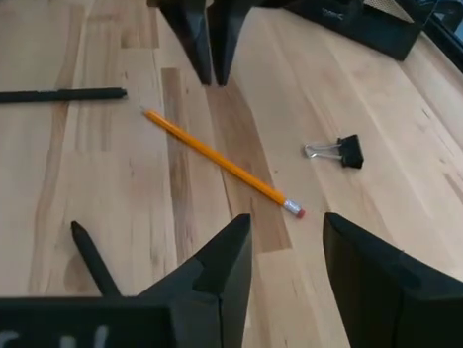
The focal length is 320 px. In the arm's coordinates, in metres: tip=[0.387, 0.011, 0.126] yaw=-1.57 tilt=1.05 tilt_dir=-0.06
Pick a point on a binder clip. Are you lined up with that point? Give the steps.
Binder clip: pixel (346, 146)
Spot straight below the gripper: (256, 325)
Offset right in the picture ~ 0.086 m
Offset up in the picture ~ 0.161 m
Picture right, in the arm's axes = (cos(yaw), sin(yaw)) = (cos(-1.57), sin(-1.57)) = (0.001, -1.000)
Picture up, in the arm's axes = (-sin(yaw), cos(yaw)) = (1.000, 0.001)
Move = offset right * picture right + offset up * picture up = 0.086 * (0.001, -1.000) + 0.161 * (1.000, 0.001) = (0.161, -0.086) m
New position = tip + move = (0.387, 0.011) + (0.161, -0.086) = (0.548, -0.075) m
Length of the move = sqrt(0.161**2 + (-0.086)**2) = 0.183 m
Lined up (within 0.02 m)? 0.183 >= 0.02, so no
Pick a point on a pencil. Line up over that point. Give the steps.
Pencil: pixel (174, 130)
Spot straight below the gripper: (256, 325)
Offset right in the picture ~ -0.078 m
Offset up in the picture ~ 0.162 m
Picture right, in the arm's axes = (cos(yaw), sin(yaw)) = (cos(-1.57), sin(-1.57)) = (0.001, -1.000)
Picture up, in the arm's axes = (-sin(yaw), cos(yaw)) = (1.000, 0.001)
Move = offset right * picture right + offset up * picture up = -0.078 * (0.001, -1.000) + 0.162 * (1.000, 0.001) = (0.162, 0.078) m
New position = tip + move = (0.387, 0.011) + (0.162, 0.078) = (0.549, 0.089) m
Length of the move = sqrt(0.162**2 + 0.078**2) = 0.180 m
Lined up to begin with (within 0.02 m)? 0.180 >= 0.02, so no
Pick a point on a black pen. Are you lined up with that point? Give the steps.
Black pen: pixel (102, 93)
Spot straight below the gripper: (256, 325)
Offset right in the picture ~ -0.154 m
Offset up in the picture ~ 0.199 m
Picture right, in the arm's axes = (cos(yaw), sin(yaw)) = (cos(-1.57), sin(-1.57)) = (0.001, -1.000)
Picture up, in the arm's axes = (-sin(yaw), cos(yaw)) = (1.000, 0.001)
Move = offset right * picture right + offset up * picture up = -0.154 * (0.001, -1.000) + 0.199 * (1.000, 0.001) = (0.199, 0.154) m
New position = tip + move = (0.387, 0.011) + (0.199, 0.154) = (0.586, 0.165) m
Length of the move = sqrt(0.199**2 + 0.154**2) = 0.252 m
Lined up (within 0.02 m)? 0.252 >= 0.02, so no
